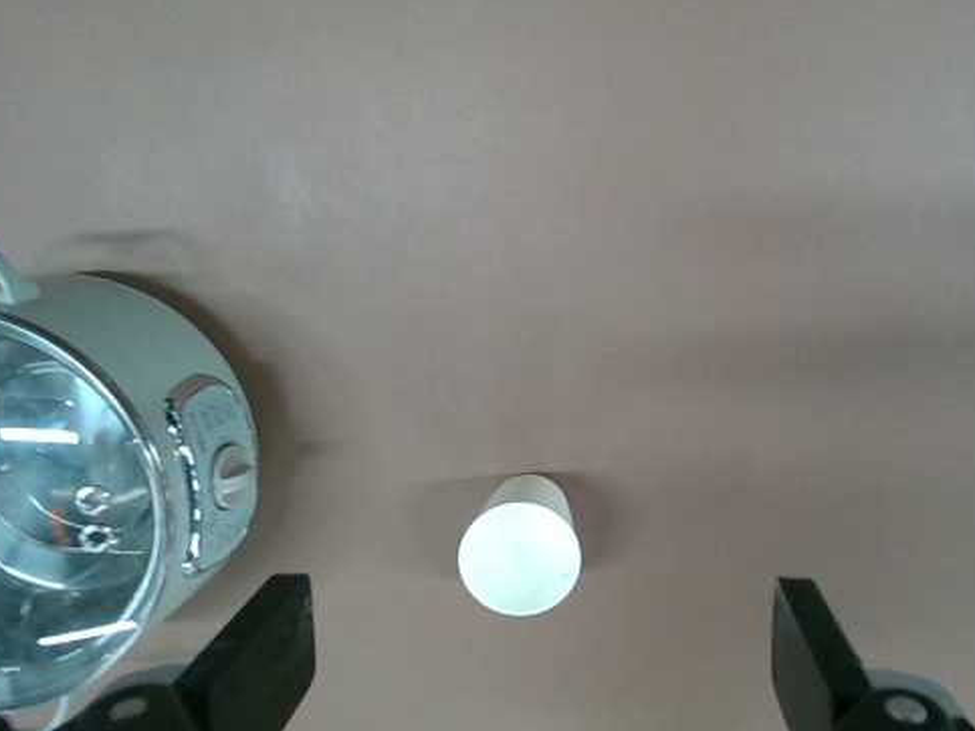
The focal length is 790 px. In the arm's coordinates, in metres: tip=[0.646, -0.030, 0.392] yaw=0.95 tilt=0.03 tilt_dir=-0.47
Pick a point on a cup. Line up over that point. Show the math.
Cup: at (523, 552)
Spot straight below the gripper: (575, 343)
Gap right in the picture ~ -0.034 m
Gap up in the picture ~ -0.120 m
Picture right, in the arm's axes = (cos(yaw), sin(yaw)) = (cos(0.95), sin(0.95)) = (0.582, 0.813)
Picture up, in the arm's axes = (-sin(yaw), cos(yaw)) = (-0.813, 0.582)
Move = gap right * picture right + gap up * picture up = -0.034 * (0.582, 0.813) + (-0.120) * (-0.813, 0.582) = (0.078, -0.097) m
Target = tip + move = (0.646, -0.030) + (0.078, -0.097) = (0.724, -0.127) m
Length of the move = sqrt(0.078**2 + (-0.097)**2) = 0.124 m
Lined up before the move (within 0.02 m)? 0.124 >= 0.02, so no
